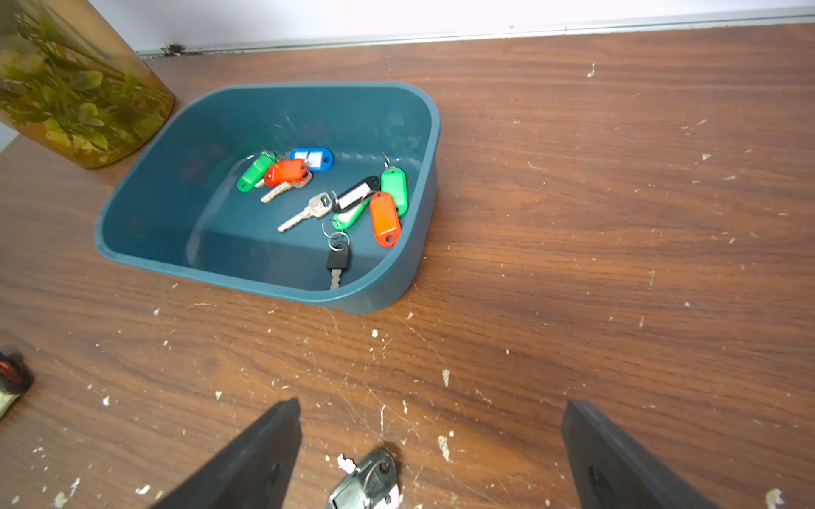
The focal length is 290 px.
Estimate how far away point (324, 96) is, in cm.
24.7
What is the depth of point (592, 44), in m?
0.318
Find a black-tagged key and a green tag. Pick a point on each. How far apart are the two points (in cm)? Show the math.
Black-tagged key: pixel (352, 197), depth ≈ 25.8 cm
Green tag: pixel (394, 181), depth ≈ 25.8 cm
Gap in the image plane ≈ 4.1 cm
Depth gap = 25.8 − 25.8 = 0.0 cm
Straight-line distance = √(gap in the image plane² + depth gap²) = √(4.1² + 0.0²) = 4.1 cm
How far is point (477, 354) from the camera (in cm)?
19.1
